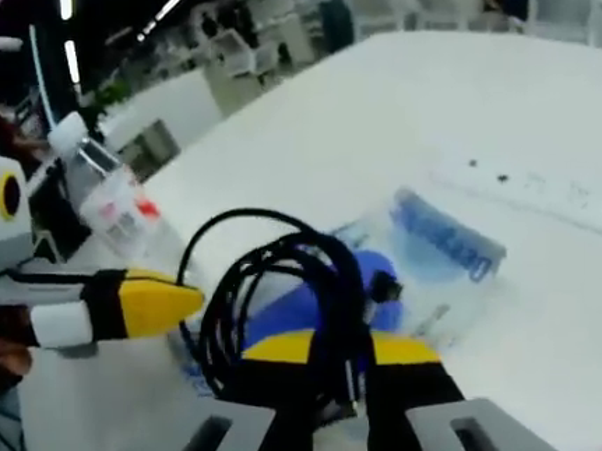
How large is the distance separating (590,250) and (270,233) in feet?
0.85

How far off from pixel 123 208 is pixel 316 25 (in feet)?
12.61

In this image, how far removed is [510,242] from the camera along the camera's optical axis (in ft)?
0.54

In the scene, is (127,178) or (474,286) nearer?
(474,286)

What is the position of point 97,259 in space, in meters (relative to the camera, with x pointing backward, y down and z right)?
(-0.369, 0.056, -0.310)

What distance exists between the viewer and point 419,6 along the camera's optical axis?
1839 millimetres

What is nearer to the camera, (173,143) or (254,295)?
(254,295)

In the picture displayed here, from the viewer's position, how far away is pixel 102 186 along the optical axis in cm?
18.2

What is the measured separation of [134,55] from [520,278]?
5776 millimetres

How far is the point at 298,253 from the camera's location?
0.16 m

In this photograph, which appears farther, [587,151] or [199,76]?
[199,76]

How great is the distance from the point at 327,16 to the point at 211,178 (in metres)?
3.02

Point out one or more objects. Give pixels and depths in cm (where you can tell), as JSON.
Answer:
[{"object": "bottle", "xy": [109, 204], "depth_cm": 18.7}, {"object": "clear bag", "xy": [435, 259]}, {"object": "black cable", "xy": [282, 296]}]

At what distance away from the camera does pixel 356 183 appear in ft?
0.88

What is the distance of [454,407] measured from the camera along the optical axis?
54mm

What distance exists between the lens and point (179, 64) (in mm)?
4513

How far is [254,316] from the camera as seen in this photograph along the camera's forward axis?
0.623 feet

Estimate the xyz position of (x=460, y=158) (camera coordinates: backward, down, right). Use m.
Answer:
(-0.241, -0.061, 0.146)
